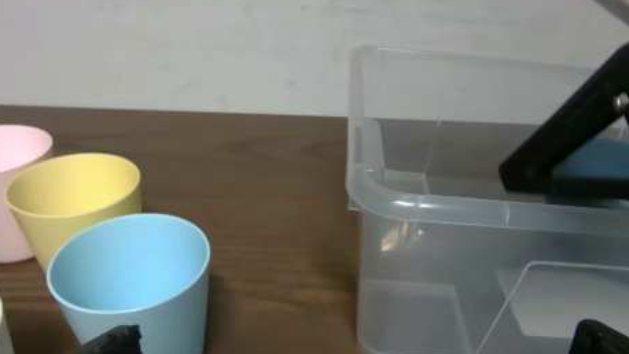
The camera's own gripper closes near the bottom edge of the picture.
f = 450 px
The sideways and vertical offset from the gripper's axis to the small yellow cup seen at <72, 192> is 19.5 centimetres left and 6.8 centimetres down.
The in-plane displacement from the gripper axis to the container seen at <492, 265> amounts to 7.3 centimetres right and 6.0 centimetres down.
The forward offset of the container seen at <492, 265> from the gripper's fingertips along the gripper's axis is 11.3 centimetres.
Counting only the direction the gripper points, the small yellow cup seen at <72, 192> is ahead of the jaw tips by 20.8 centimetres.
